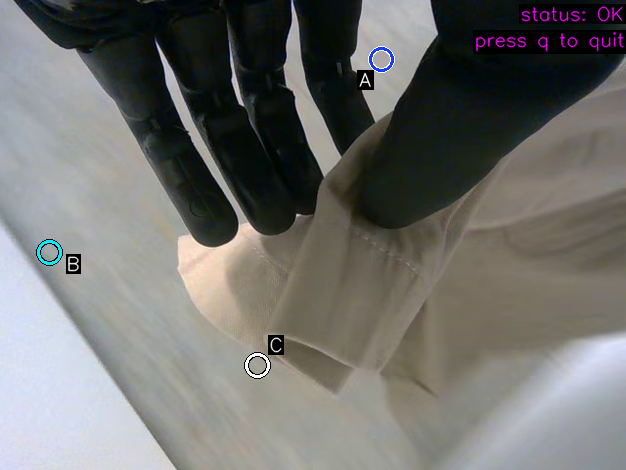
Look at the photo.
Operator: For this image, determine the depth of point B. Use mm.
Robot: Roughly 672 mm.
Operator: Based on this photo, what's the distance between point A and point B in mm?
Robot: ~681 mm
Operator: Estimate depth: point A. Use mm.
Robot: Around 681 mm.
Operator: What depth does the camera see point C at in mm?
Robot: I'd say 628 mm.
